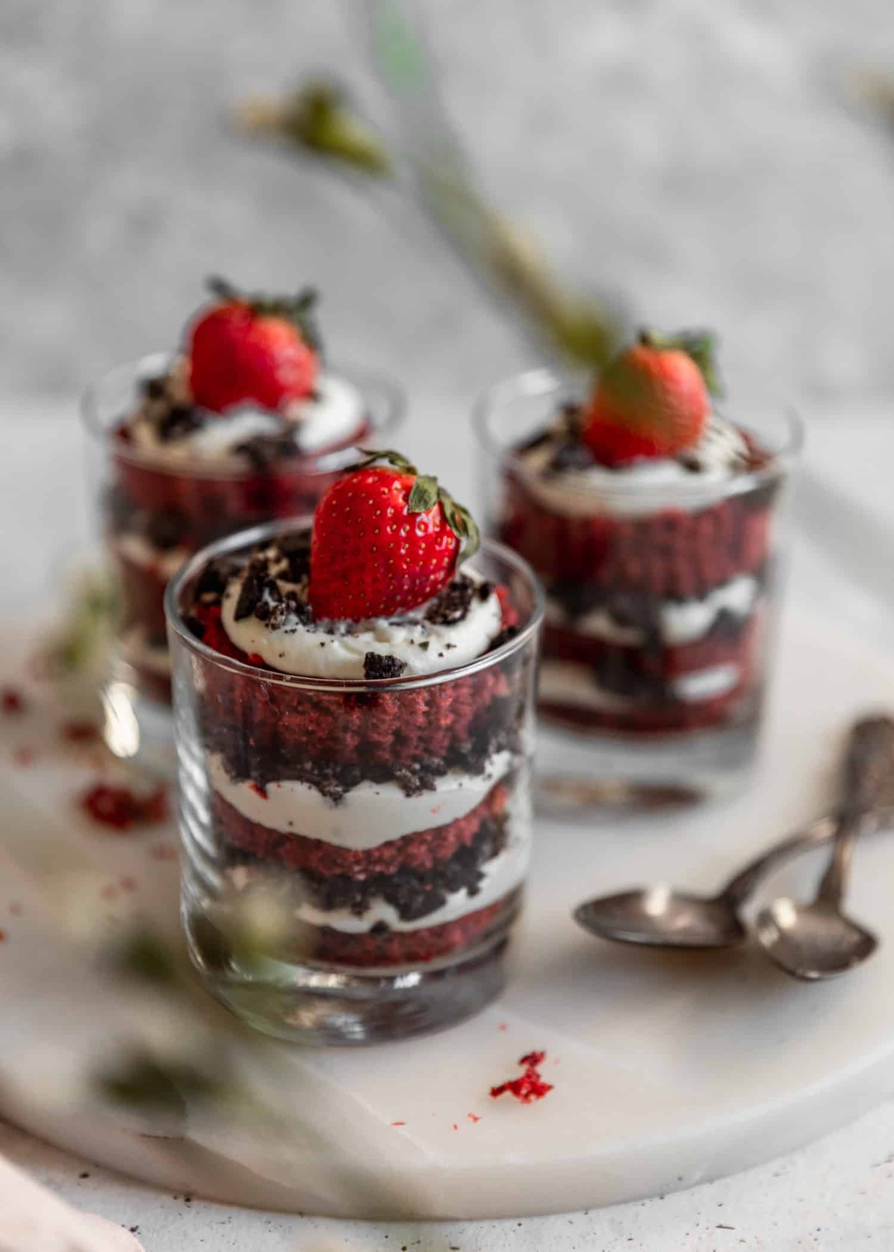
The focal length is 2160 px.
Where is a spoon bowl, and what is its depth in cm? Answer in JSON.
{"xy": [663, 919], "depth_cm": 50.1}
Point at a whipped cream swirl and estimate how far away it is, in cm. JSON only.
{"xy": [363, 639], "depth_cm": 44.4}
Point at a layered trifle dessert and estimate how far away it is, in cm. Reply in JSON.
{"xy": [358, 739], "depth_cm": 43.4}
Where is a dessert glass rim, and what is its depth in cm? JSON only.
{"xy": [341, 684], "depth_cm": 42.9}
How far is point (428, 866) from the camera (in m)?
0.452
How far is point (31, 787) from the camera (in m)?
0.571
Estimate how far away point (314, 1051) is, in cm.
46.8
